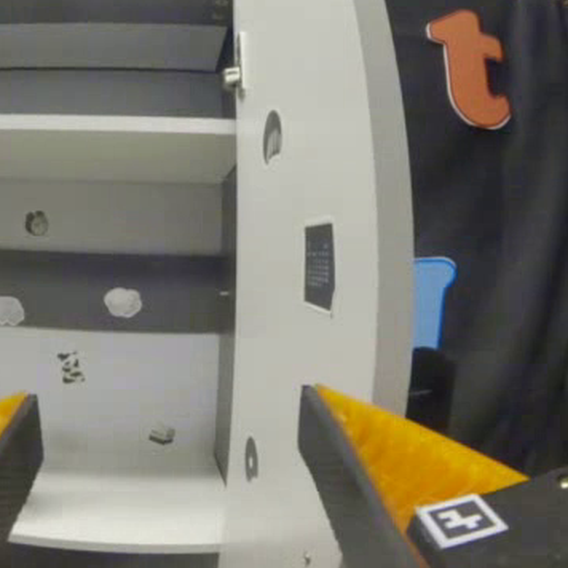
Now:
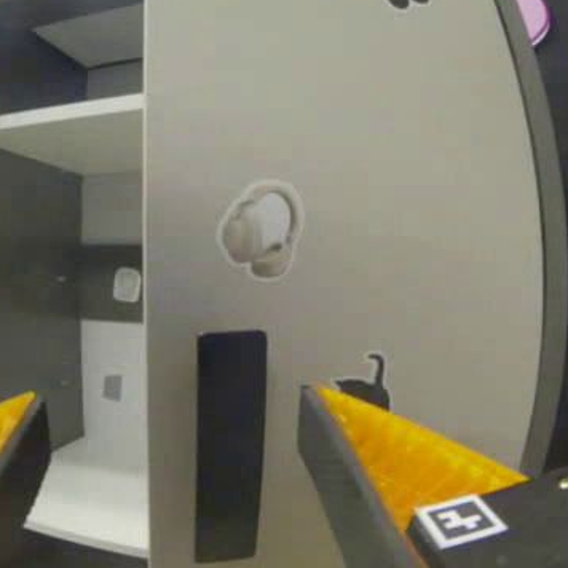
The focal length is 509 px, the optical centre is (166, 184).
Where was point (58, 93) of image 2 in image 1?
out of view
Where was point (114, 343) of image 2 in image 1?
out of view
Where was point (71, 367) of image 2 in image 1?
out of view
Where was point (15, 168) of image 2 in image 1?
out of view
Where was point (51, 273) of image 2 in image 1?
out of view
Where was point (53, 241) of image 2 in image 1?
out of view
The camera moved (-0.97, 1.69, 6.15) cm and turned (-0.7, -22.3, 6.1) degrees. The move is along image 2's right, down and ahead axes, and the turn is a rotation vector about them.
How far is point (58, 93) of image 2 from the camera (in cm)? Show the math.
Match in image 1: out of view, so can't triangulate
Depth by eye ≈ 64.2 cm
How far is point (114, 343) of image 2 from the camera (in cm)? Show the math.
Match in image 1: out of view, so can't triangulate
Depth by eye ≈ 68.2 cm
